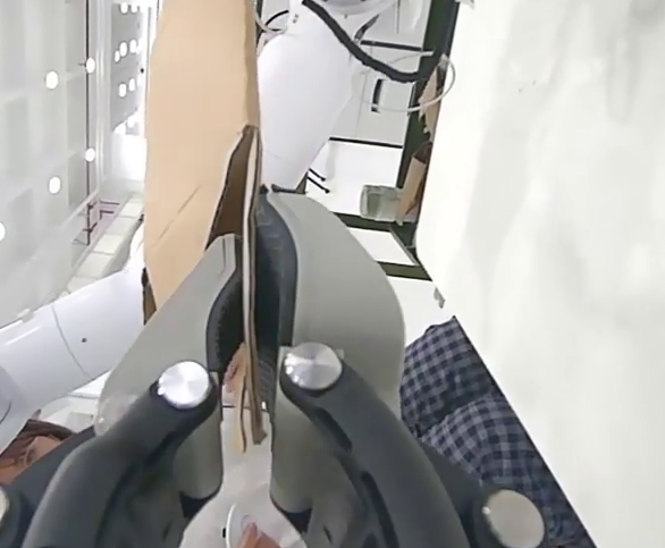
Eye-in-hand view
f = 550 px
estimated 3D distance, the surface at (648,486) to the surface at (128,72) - 674.7 cm
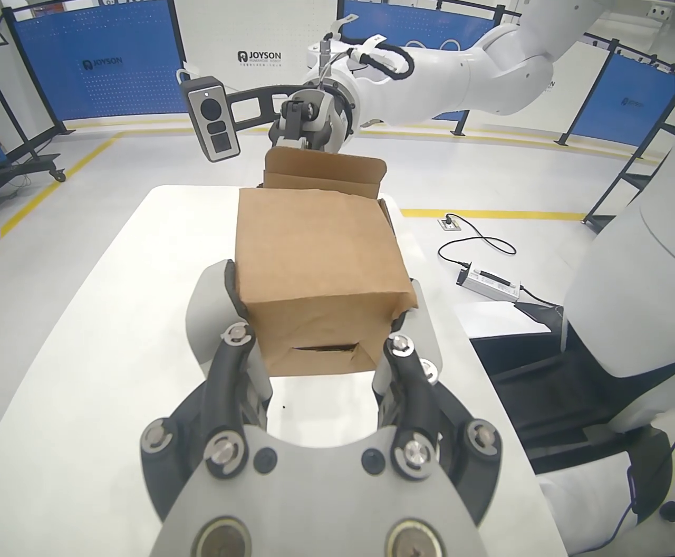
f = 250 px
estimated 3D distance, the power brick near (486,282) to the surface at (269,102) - 127.0 cm
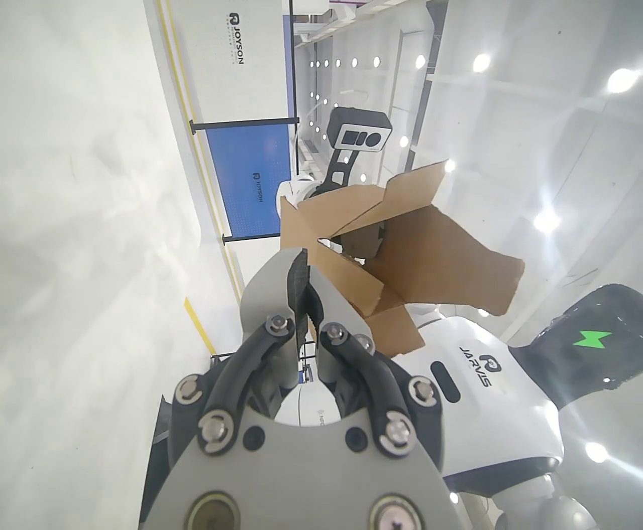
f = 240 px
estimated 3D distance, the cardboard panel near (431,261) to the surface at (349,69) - 751.4 cm
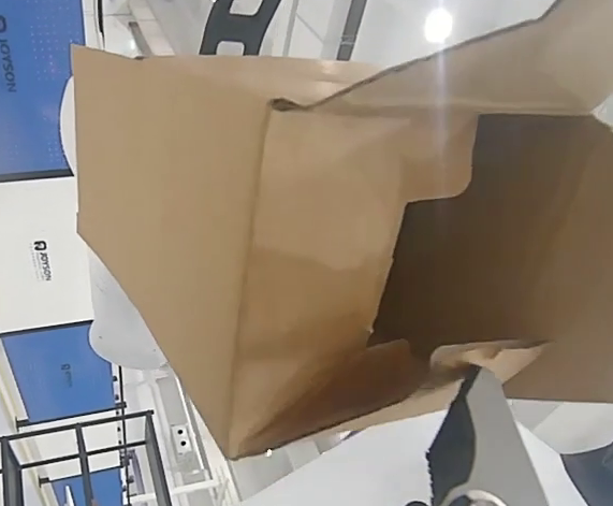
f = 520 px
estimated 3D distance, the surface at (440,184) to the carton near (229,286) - 4.9 cm
